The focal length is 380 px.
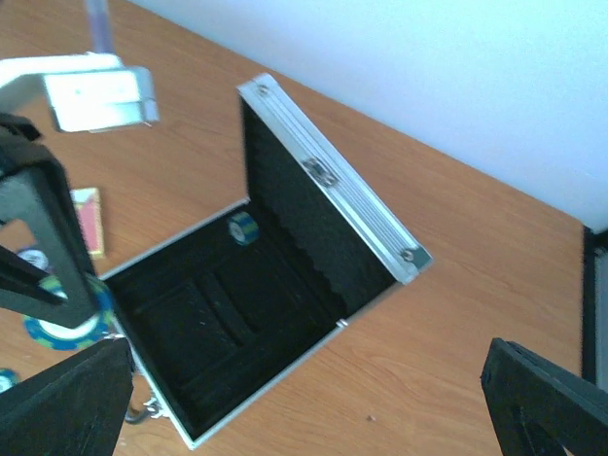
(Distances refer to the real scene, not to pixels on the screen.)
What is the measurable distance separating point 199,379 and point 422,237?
368mm

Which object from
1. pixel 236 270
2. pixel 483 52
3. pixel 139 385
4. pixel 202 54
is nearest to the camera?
pixel 139 385

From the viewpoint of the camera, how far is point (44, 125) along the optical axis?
519 millimetres

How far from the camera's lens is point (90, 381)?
7.8 centimetres

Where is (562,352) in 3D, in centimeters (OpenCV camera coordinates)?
(37.0, 17.8, 54.1)

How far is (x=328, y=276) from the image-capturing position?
1.438 ft

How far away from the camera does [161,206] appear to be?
0.51 meters

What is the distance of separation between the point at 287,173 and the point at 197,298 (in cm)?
20.9

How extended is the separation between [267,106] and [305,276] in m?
0.23

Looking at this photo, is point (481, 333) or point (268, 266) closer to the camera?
point (268, 266)

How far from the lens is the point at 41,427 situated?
0.07 meters

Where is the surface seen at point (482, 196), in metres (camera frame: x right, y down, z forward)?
(0.302, -0.053, 0.643)

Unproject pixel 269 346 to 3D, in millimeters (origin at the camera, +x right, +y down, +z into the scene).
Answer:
(-39, 137, 442)

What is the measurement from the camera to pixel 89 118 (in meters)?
0.16

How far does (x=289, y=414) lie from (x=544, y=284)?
44.0 centimetres

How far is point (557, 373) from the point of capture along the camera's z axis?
7.3cm

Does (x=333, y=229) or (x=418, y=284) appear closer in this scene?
(x=333, y=229)

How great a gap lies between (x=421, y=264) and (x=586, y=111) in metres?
0.45

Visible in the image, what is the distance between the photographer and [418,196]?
0.61 metres

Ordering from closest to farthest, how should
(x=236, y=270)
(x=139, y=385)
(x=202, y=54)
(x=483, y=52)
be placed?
(x=139, y=385) → (x=236, y=270) → (x=483, y=52) → (x=202, y=54)

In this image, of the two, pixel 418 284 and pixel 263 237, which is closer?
pixel 263 237

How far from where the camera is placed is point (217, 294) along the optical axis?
45.9 cm

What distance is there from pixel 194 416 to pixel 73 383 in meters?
0.36
